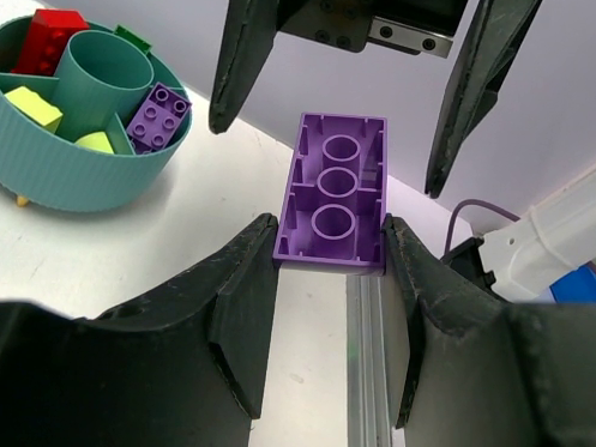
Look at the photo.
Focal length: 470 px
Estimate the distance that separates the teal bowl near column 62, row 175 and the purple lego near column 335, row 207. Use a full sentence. distance from the teal bowl near column 62, row 175 to the purple lego near column 335, row 207 is roughly 27 centimeters
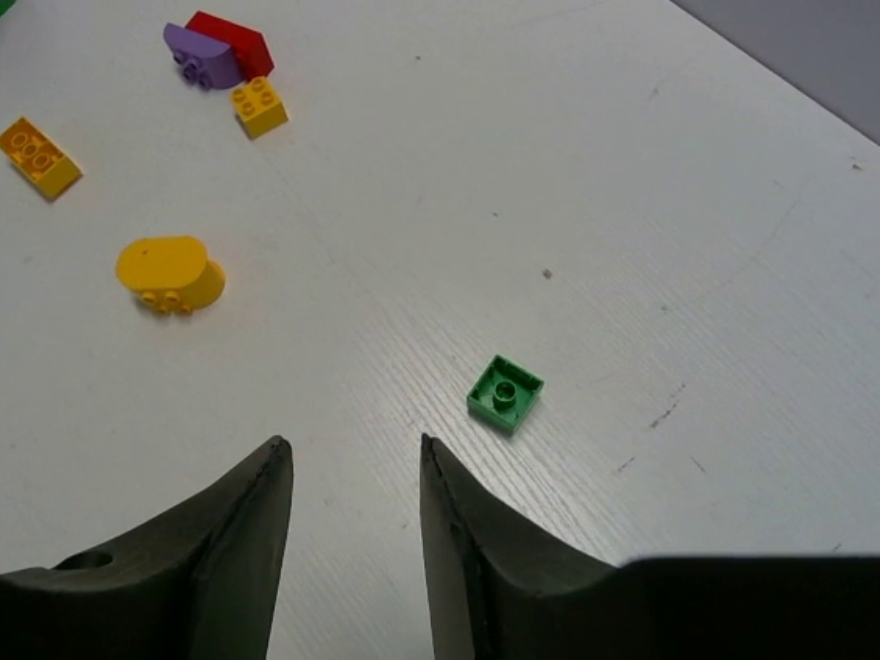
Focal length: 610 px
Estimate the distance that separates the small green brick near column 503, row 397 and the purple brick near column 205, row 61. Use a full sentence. distance from the small green brick near column 503, row 397 to the purple brick near column 205, row 61 is roughly 34 centimeters
